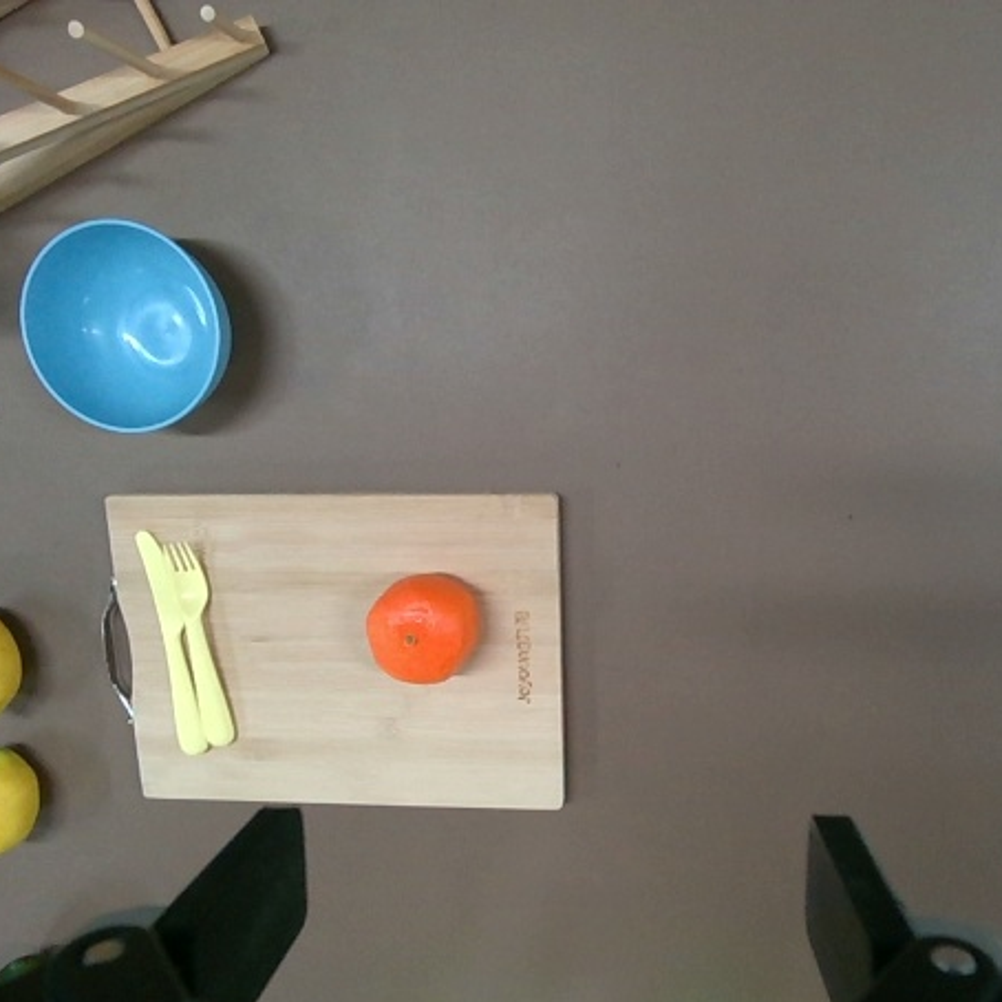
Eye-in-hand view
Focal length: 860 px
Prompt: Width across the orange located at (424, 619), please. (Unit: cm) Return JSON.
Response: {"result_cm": 7.4}

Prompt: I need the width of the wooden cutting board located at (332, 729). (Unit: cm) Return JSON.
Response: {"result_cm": 32.3}

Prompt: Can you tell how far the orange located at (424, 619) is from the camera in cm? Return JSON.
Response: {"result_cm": 56.2}

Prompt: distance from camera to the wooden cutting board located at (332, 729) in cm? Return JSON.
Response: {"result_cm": 64.2}

